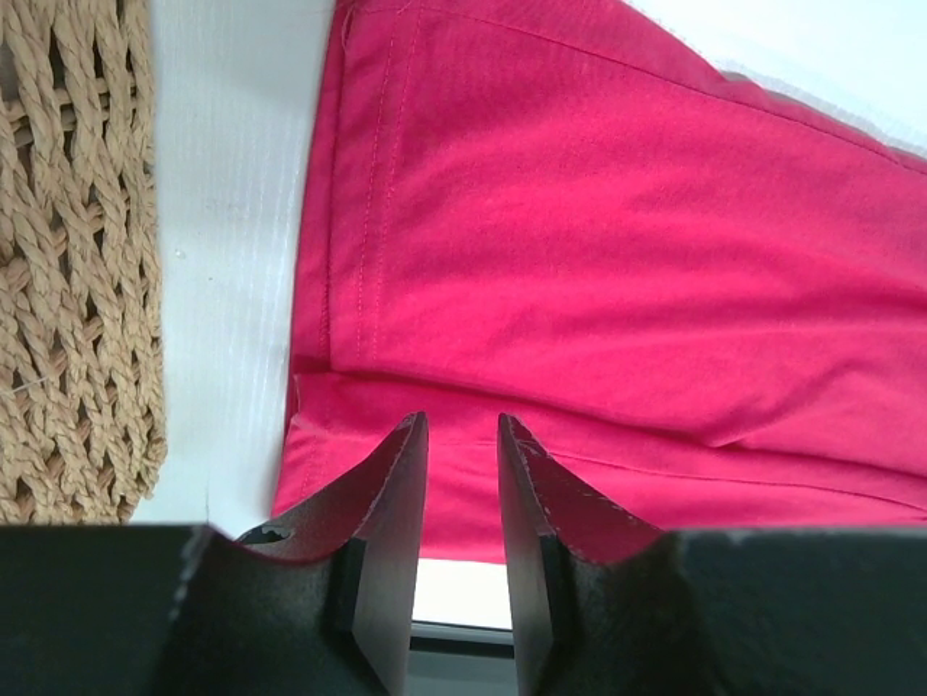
To centre the basket @ (x=73, y=261) in view, should the wrist camera pan right or left?
(A) right (B) left
B
Which half of the picture would contain the part of the pink shirt @ (x=609, y=261), left or right, after a flip that keeps the left and right edges where they are?
(A) left (B) right
B
